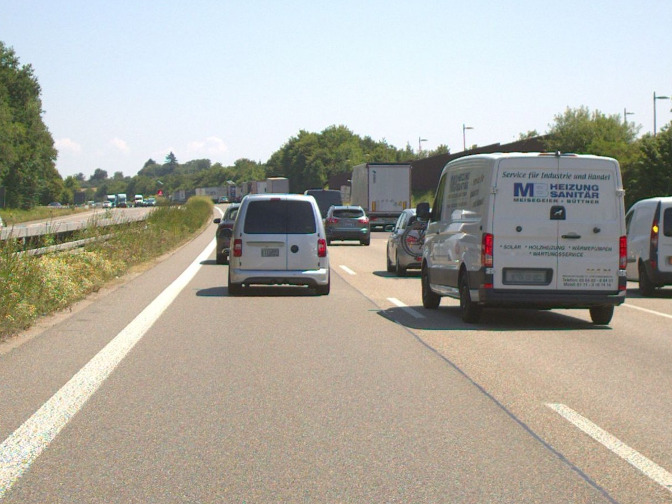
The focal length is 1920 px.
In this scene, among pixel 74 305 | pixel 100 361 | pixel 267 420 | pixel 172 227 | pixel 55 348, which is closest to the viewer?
pixel 267 420

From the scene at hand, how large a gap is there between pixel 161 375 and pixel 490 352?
14.6 feet

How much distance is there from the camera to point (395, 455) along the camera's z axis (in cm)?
1213

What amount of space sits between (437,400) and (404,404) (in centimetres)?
46

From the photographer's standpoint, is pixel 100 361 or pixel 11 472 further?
pixel 100 361

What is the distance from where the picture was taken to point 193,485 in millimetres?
10650

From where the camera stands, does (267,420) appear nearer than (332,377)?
Yes

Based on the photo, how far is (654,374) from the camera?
18.3 meters

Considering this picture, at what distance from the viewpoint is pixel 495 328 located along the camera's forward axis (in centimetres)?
2501

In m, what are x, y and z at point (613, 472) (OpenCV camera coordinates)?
(1.67, 1.31, 11.58)

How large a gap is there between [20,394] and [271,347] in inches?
226

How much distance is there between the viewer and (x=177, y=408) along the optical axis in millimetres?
14887

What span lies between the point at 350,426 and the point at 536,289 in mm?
10622

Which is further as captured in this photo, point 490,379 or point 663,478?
point 490,379

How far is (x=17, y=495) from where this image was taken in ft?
34.0

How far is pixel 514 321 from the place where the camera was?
87.7ft

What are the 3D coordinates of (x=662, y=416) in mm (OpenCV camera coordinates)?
(2498, 1249, 14779)

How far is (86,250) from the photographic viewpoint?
123 ft

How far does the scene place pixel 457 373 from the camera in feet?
59.7

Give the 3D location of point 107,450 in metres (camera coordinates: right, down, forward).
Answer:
(-1.46, 1.26, 12.21)

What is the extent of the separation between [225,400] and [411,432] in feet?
8.27

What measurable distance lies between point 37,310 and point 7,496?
1394 centimetres

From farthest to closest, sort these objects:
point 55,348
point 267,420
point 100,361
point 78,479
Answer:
point 55,348, point 100,361, point 267,420, point 78,479
